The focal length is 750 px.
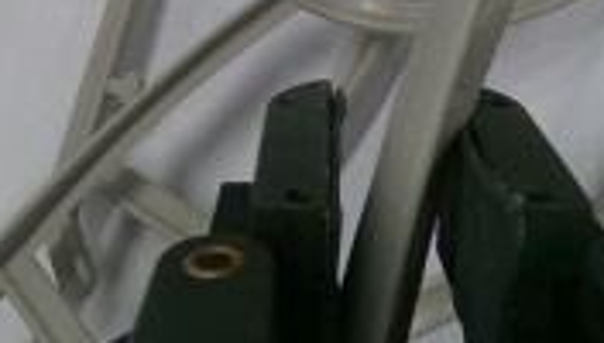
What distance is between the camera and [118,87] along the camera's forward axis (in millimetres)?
213

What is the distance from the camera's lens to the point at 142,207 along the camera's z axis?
202mm

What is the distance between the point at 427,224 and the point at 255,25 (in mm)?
118

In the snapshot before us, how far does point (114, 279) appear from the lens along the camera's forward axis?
210 mm

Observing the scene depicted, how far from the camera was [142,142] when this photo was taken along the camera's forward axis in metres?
0.220

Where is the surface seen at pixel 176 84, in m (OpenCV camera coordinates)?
(-0.034, -0.024, 0.200)

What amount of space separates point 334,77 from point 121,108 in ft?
0.207

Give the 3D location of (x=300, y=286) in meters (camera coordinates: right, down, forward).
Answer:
(0.000, 0.012, 0.080)

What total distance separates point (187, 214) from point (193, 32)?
0.059 m

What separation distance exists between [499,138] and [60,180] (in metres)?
0.134

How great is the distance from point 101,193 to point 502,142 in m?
0.141

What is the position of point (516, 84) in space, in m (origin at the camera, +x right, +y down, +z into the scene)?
(0.056, -0.023, 0.194)

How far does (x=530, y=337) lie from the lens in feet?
0.262

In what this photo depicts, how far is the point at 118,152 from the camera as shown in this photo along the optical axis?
203 mm

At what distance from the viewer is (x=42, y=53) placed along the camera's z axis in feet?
0.778

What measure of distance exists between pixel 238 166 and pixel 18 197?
0.070m

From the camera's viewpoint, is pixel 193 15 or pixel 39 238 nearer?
pixel 39 238

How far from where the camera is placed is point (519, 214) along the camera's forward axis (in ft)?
0.251

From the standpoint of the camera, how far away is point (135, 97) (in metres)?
0.206
